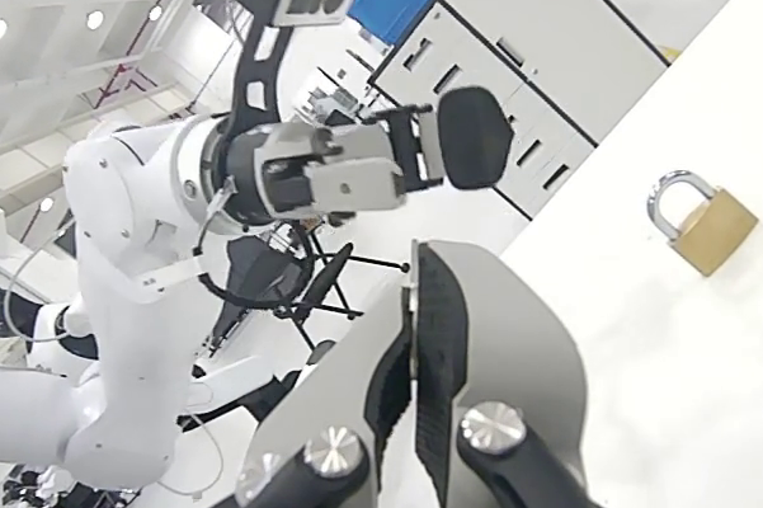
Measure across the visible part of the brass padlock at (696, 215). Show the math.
Actual size ≈ 4.1 cm
Edges: (671, 243), (721, 189)
Size in pixels = sqrt((721 - 671)^2 + (243 - 189)^2) = 74 px
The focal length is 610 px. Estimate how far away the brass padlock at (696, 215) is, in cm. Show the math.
Depth = focal length * actual size / size in pixels = 610 * 4.1 / 74 = 33.8 cm
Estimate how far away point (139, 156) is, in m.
0.373
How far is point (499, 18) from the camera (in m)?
1.959
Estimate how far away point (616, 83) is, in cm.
204.1
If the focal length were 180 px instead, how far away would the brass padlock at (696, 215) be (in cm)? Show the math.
Depth = focal length * actual size / size in pixels = 180 * 4.1 / 74 = 10.0 cm
